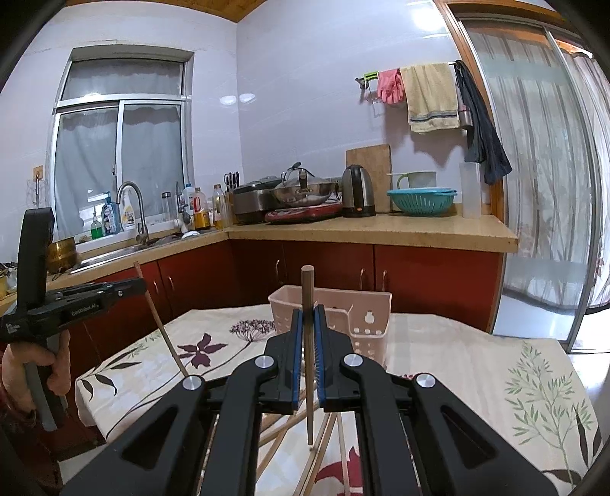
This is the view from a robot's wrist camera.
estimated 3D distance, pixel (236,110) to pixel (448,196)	177.0 cm
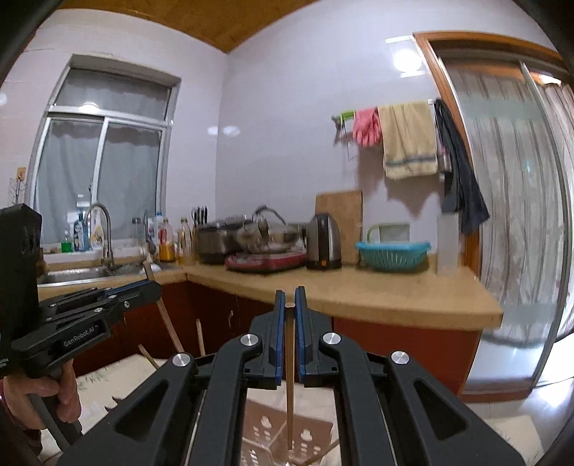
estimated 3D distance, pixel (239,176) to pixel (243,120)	47.2 cm
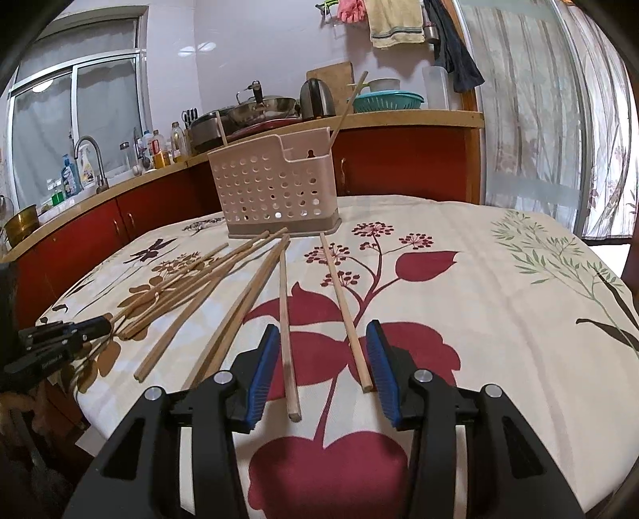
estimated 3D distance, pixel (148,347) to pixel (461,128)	68.2 cm
